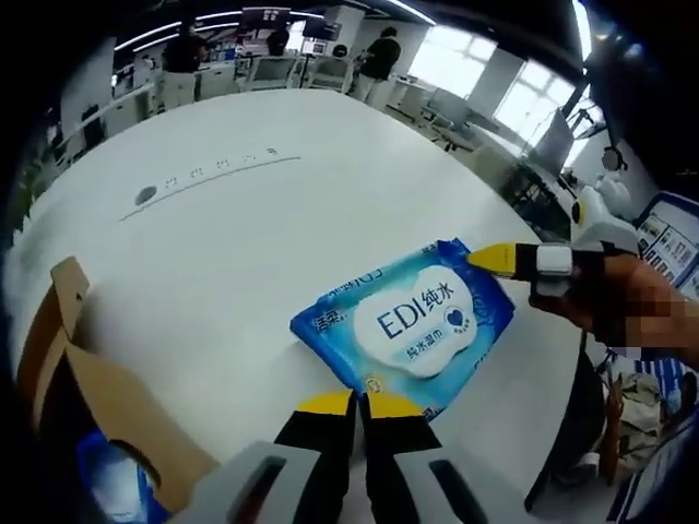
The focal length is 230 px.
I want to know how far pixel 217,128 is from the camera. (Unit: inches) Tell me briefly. Pixel 217,128 lies at roughly 12.9 inches from the camera.
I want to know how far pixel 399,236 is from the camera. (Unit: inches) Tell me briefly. Pixel 399,236 lies at roughly 10.7 inches from the camera.
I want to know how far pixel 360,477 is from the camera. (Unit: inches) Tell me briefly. Pixel 360,477 lies at roughly 5.0 inches from the camera.
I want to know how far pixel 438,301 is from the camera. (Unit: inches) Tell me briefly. Pixel 438,301 lies at roughly 6.9 inches from the camera.
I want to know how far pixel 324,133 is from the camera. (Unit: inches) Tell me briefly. Pixel 324,133 lies at roughly 15.4 inches from the camera.
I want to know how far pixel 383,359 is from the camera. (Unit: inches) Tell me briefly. Pixel 383,359 lies at roughly 5.5 inches from the camera.
